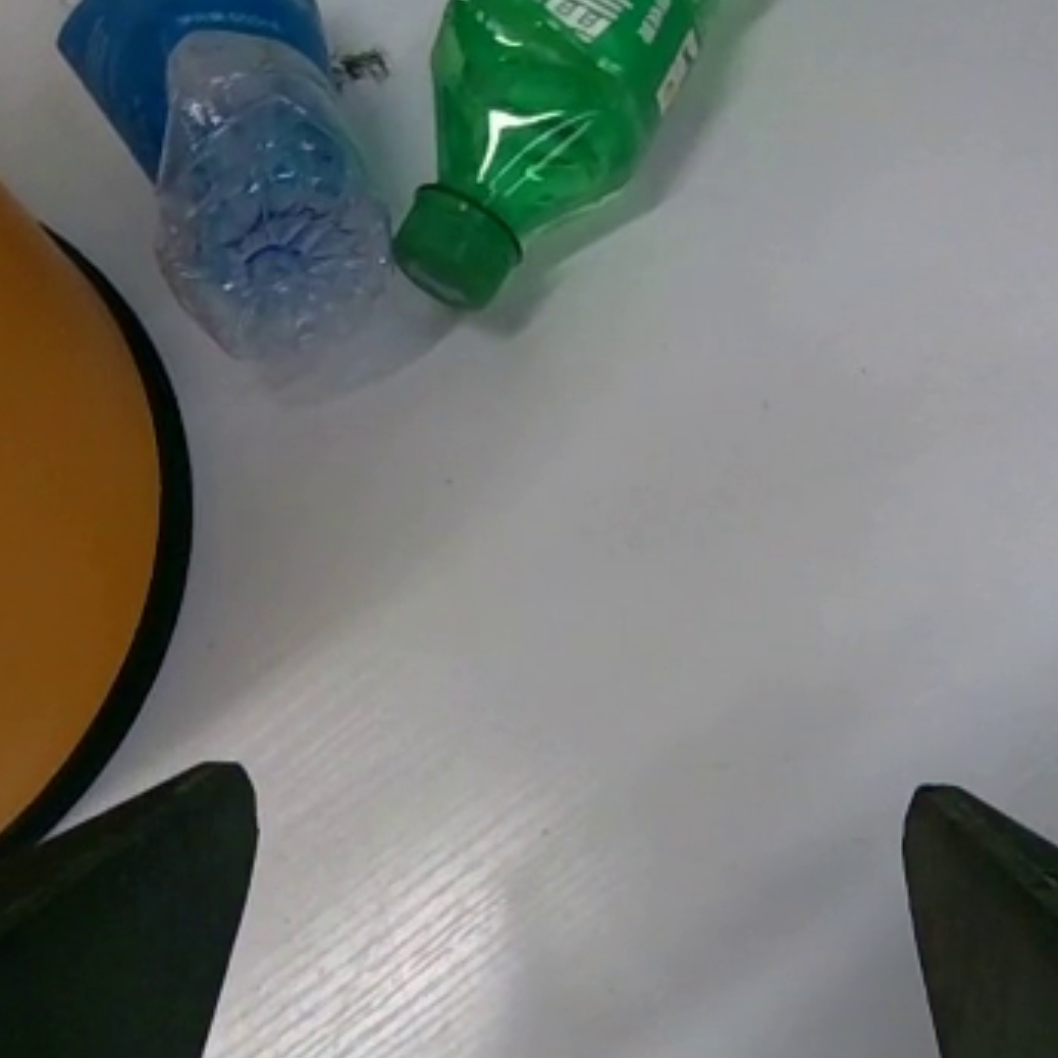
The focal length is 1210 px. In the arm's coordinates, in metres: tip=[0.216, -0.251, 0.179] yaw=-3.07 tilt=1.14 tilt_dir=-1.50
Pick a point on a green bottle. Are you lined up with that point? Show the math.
Green bottle: pixel (570, 44)
Going straight down, the gripper lands at: (596, 897)
Error right in the image ≈ -0.008 m
Error up in the image ≈ 0.211 m
Image right, in the arm's axes = (cos(yaw), sin(yaw)) = (cos(-3.07), sin(-3.07)) = (-0.997, -0.072)
Image up, in the arm's axes = (-sin(yaw), cos(yaw)) = (0.072, -0.997)
Move = error right × image right + error up × image up = -0.008 × (-0.997, -0.072) + 0.211 × (0.072, -0.997) = (0.023, -0.210) m
Goal = tip + move = (0.216, -0.251) + (0.023, -0.210) = (0.239, -0.461) m
Distance to move = √(0.023² + (-0.210)²) = 0.211 m
Lined up (within 0.02 m)? 0.211 ≥ 0.02, so no
